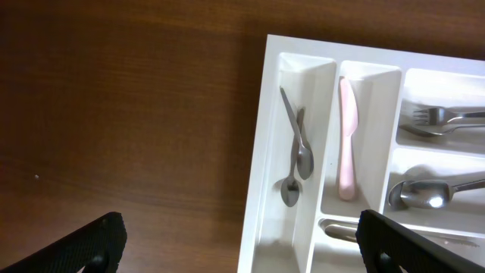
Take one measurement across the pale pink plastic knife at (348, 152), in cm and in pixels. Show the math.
Physical span: about 17.2 cm
Edges: (348, 199), (349, 80)
Apparent span = sqrt((349 - 348)^2 + (199 - 80)^2) = 119 px
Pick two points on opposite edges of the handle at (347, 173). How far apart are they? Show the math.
Physical span: about 9.4 cm
Edges: (347, 136), (347, 200)
Apparent span = 200 - 136 = 64 px
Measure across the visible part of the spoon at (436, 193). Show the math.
Physical span: about 3.9 cm
Edges: (436, 179), (436, 207)
Apparent span = 207 - 179 = 28 px
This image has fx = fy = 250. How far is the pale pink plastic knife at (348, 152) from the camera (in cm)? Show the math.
Depth = focal length * physical span / apparent span = 250 * 17.2 / 119 = 36.1 cm
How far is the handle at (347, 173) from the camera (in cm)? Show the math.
Depth = focal length * physical span / apparent span = 250 * 9.4 / 64 = 36.7 cm
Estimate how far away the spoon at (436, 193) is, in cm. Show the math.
Depth = focal length * physical span / apparent span = 250 * 3.9 / 28 = 34.8 cm
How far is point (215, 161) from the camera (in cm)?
36.6
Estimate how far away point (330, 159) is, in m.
0.361
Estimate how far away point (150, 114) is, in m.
0.364
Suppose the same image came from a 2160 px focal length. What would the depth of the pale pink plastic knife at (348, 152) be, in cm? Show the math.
Depth = focal length * physical span / apparent span = 2160 * 17.2 / 119 = 312.2 cm
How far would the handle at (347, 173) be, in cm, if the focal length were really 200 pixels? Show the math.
Depth = focal length * physical span / apparent span = 200 * 9.4 / 64 = 29.4 cm
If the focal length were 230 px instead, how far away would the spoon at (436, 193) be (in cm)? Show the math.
Depth = focal length * physical span / apparent span = 230 * 3.9 / 28 = 32.0 cm
